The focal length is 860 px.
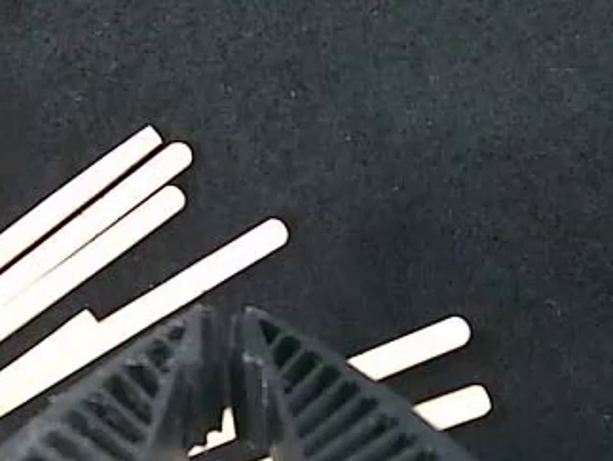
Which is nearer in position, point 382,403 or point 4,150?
point 382,403

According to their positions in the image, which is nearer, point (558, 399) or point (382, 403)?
point (382, 403)

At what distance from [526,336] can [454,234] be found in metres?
0.025

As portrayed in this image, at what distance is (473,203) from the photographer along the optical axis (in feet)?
0.585

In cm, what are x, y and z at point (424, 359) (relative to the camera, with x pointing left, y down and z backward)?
(-2.3, 2.5, -17.1)

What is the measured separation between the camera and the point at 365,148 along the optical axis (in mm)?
183

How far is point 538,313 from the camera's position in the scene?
0.173 metres

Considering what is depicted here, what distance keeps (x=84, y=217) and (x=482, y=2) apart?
0.321ft

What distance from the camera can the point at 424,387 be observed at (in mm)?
171

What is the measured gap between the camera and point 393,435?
0.343 feet

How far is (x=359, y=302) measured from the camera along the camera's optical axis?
176 mm

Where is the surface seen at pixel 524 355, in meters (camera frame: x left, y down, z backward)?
(-0.043, 0.025, -0.171)

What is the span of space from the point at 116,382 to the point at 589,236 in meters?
0.105

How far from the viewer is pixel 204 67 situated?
0.191 m

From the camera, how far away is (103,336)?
0.176 metres

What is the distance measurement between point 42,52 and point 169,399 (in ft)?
0.376

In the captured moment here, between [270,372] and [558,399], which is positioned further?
[558,399]
